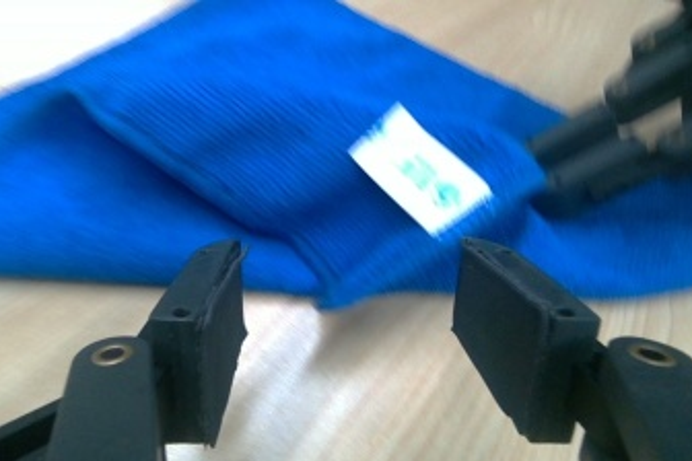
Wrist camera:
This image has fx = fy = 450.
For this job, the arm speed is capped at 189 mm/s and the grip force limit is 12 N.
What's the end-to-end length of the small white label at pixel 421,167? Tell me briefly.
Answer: Around 0.048 m long.
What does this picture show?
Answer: A blue ribbed cloth with a white tag lies on a light wood-look surface, with dark gripper parts around it.
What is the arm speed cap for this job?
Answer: 189 mm/s
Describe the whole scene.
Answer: A folded blue cloth with a ribbed texture is spread on a pale wood-grain surface, and a white tag with green markings is on it. Two dark gripper jaws reach in from the bottom of the view, and another dark mechanical part touches or sits very near the cloth on the right. The picture is somewhat blurry.
